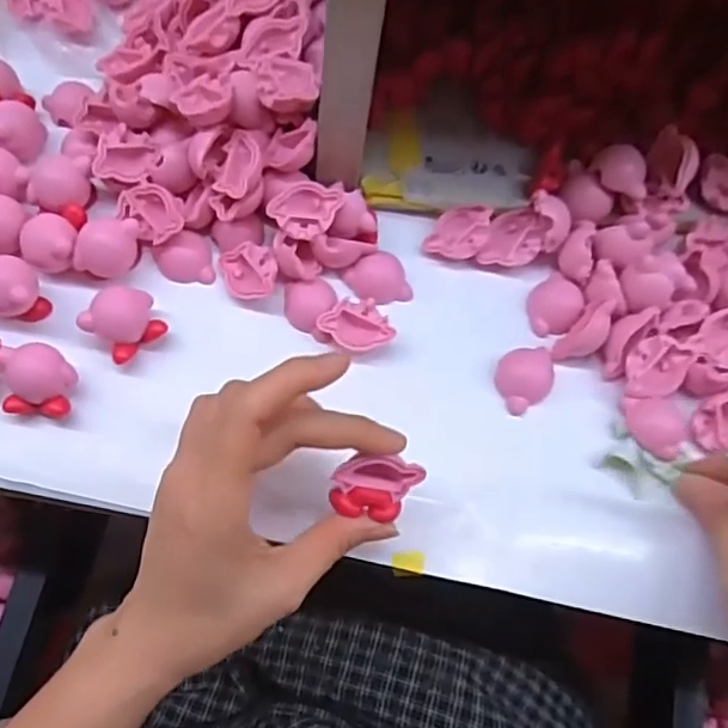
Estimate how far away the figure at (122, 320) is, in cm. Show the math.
Endpoints: (99, 291), (153, 342)
Actual span ≈ 3.7 cm
Apparent span = √((153 - 99)² + (342 - 291)²) = 74 px
Focal length ≈ 680 px
Distance = focal length × actual span / apparent span = 680 × 3.7 / 74 = 34.0 cm
